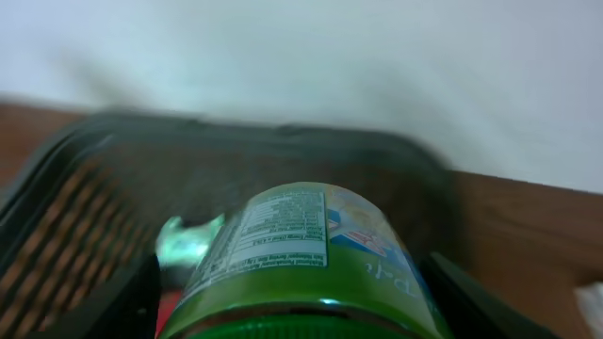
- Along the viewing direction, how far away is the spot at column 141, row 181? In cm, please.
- It's 42.0 centimetres away.
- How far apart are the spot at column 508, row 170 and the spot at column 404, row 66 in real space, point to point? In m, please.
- approx 0.313 metres
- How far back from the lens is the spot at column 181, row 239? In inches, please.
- Maybe 18.9 inches.
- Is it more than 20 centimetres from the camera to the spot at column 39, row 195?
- Yes.
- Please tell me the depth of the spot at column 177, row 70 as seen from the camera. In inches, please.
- Roughly 22.6 inches from the viewpoint.
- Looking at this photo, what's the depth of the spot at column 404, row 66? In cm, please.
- 44.6 centimetres, roughly.
